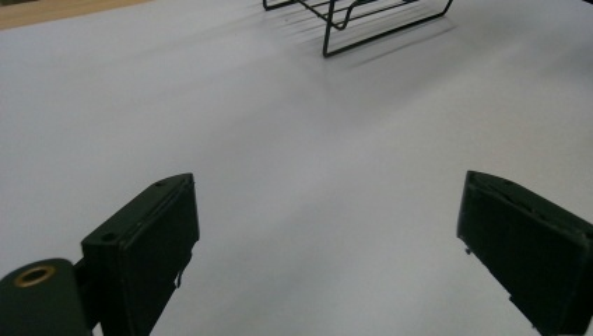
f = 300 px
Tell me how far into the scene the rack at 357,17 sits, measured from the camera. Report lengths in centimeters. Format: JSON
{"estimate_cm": 34.5}

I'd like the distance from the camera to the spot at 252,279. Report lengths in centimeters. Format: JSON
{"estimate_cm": 16.2}

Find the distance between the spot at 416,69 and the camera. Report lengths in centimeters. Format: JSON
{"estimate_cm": 29.5}

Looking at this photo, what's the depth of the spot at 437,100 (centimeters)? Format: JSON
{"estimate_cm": 26.9}

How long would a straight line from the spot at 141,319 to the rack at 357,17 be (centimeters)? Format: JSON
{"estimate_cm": 36.1}

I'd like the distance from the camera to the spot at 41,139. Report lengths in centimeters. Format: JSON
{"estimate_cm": 20.7}

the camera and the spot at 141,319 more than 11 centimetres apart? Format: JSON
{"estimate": false}

